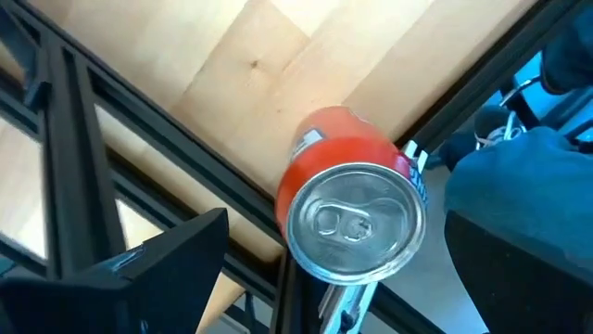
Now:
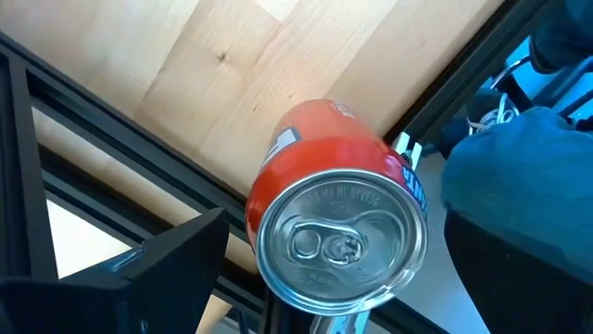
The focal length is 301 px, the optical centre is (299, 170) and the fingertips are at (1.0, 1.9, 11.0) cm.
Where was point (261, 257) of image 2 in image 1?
[289, 232]
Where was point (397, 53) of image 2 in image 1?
[410, 69]
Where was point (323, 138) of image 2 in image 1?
[343, 138]
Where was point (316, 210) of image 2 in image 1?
[336, 194]
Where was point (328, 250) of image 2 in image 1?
[344, 228]
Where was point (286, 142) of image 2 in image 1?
[312, 140]
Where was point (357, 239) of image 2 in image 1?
[368, 221]
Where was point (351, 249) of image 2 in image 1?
[363, 228]
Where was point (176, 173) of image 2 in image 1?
[204, 163]
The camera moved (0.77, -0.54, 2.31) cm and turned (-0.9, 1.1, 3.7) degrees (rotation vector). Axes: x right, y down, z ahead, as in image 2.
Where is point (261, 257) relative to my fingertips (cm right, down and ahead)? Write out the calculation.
Same point in image 1: (289, 232)
Lens distortion: small
Corrected for the turn = (289, 232) rotated by (0.9, -1.1, -3.7) degrees = (287, 228)
Disparity in y = 228 - 257 = -29 px
Pixels from centre = 228 - 170 = 58 px
Depth = (focal length · move down - pixels from centre · move ahead) / disparity = (301 · (-0.54) - 58 · 2.31) / (-29) = (-162.54 - 133.98) / (-29) = -296.52 / (-29) = 10.2 cm
Right of the camera = (x - centre x) · depth / focal length = (261 - 299) · 10.2 / 301 = -1.3 cm
Down from the camera = (y - centre y) · depth / focal length = (257 - 170) · 10.2 / 301 = 2.9 cm
From the fingertips = (right, down, depth) - fingertips = (-1.3, 2.9, 10.2) - (1.0, 1.9, 11.0) = (-2.3, 1.0, -0.8) cm
Would the fingertips close on that exact spot? maybe
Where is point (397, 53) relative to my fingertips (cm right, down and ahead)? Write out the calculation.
Same point in image 1: (410, 69)
Lens distortion: small
Corrected for the turn = (410, 69) rotated by (0.9, -1.1, -3.7) degrees = (397, 58)
Disparity in y = 58 - 53 = 5 px, too small to triangulate
Depth by eye ≈ 18.8 cm
Right of the camera = (x - centre x) · depth / focal length = (397 - 299) · 18.8 / 301 = 6.1 cm
Down from the camera = (y - centre y) · depth / focal length = (53 - 170) · 18.8 / 301 = -7.3 cm
From the fingertips = (right, down, depth) - fingertips = (6.1, -7.3, 18.8) - (1.0, 1.9, 11.0) = (5.1, -9.2, 7.8) cm
Would the fingertips close on that exact spot? no
